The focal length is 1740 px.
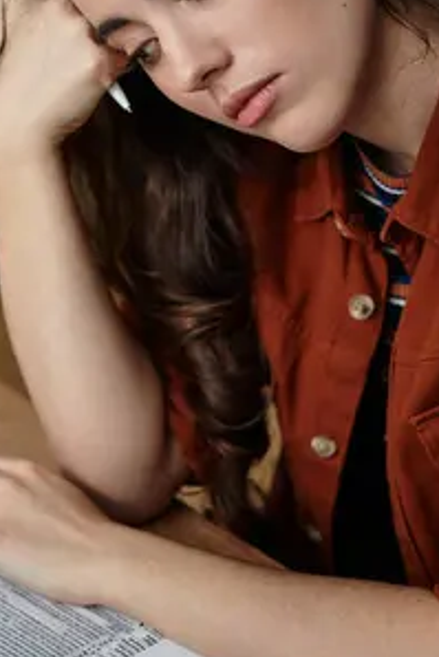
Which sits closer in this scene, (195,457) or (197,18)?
(197,18)

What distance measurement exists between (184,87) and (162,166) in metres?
0.24

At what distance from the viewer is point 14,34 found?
4.38 ft

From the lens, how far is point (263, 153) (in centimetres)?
141

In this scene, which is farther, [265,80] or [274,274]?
[274,274]

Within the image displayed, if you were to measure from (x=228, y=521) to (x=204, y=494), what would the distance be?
4cm

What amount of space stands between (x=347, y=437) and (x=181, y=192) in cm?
24

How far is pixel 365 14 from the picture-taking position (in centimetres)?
122

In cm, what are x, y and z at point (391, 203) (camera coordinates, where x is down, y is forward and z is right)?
(-10, 136, 13)

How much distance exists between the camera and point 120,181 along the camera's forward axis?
1.43 metres

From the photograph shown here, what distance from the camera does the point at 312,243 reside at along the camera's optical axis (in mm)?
1382

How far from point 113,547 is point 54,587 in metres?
0.05

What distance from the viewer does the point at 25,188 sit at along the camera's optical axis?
134 cm

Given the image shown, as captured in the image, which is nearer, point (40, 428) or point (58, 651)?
point (58, 651)

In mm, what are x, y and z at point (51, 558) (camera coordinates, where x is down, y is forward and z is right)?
(146, 1108, -106)

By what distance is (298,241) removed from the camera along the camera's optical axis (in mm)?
1392

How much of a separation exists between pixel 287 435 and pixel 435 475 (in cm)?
18

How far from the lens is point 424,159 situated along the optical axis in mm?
1233

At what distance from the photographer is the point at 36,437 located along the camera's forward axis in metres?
1.29

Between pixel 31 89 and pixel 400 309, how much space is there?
0.33m

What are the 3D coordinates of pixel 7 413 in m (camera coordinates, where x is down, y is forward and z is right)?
(0.06, 1.30, -0.16)
